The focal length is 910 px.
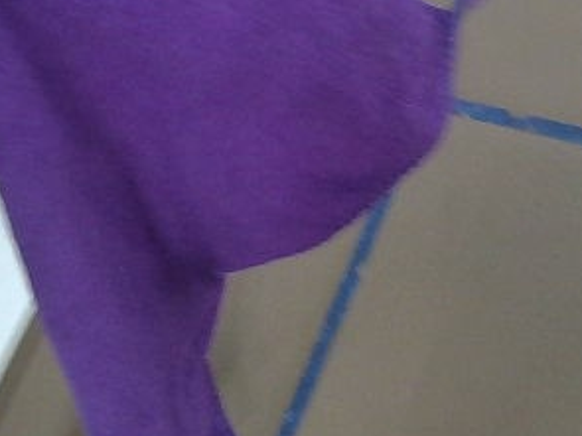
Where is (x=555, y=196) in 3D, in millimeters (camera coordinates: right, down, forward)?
(135, -11, 466)

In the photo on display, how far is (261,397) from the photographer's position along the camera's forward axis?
480mm

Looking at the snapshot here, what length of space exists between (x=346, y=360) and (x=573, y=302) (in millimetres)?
116

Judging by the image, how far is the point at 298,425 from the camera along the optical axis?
468 millimetres

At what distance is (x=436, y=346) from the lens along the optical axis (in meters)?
0.460

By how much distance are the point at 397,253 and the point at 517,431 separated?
4.18 inches

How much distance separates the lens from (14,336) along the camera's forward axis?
534 millimetres

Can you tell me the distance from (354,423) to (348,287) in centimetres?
7.0

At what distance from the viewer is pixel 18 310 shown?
53.8cm

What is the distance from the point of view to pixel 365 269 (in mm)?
484

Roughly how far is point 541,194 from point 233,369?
18.5cm

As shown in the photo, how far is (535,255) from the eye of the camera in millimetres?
460

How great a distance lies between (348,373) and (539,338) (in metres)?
0.096

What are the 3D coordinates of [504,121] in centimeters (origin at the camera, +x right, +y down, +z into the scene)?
(11.5, -5.2, 48.8)

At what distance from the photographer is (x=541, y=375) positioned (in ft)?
1.446

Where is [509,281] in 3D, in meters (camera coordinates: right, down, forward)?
(0.110, 0.031, 0.460)

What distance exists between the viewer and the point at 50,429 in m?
0.511

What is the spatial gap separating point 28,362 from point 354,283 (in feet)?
0.635
